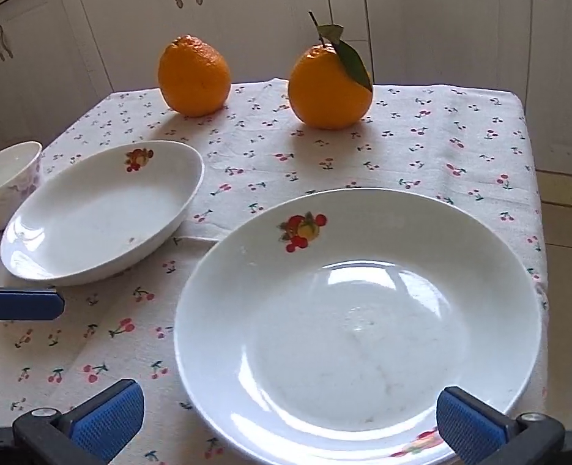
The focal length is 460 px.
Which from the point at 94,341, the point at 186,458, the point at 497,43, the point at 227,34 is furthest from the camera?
the point at 227,34

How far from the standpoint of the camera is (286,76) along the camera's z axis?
3.815 ft

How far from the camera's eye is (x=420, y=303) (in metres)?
0.245

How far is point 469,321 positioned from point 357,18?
3.133ft

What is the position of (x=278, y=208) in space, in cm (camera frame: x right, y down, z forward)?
(-0.5, -1.5, 28.0)

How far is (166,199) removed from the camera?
38.3 cm

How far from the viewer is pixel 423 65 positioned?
101.4cm

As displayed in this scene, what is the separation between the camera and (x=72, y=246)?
0.359m

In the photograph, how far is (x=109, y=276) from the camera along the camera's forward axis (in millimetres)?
320

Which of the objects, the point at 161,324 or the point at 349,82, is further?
the point at 349,82

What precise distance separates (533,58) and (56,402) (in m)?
1.091

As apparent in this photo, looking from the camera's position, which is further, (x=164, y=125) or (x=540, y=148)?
(x=540, y=148)

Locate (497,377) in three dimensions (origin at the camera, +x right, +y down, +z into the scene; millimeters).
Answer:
(93, 62, 178)

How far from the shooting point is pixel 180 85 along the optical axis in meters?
0.474

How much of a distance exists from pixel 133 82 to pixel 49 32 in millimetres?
378

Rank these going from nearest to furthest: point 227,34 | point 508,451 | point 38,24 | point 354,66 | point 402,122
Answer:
point 508,451, point 354,66, point 402,122, point 227,34, point 38,24

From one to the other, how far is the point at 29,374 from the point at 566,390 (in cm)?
85.7

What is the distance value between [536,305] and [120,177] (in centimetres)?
36.5

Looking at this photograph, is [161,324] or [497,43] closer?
[161,324]

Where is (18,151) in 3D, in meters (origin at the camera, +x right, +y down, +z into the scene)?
(-0.296, -0.097, 0.438)

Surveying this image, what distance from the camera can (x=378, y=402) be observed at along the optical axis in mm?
203

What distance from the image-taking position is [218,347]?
23.2cm

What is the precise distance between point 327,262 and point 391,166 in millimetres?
133
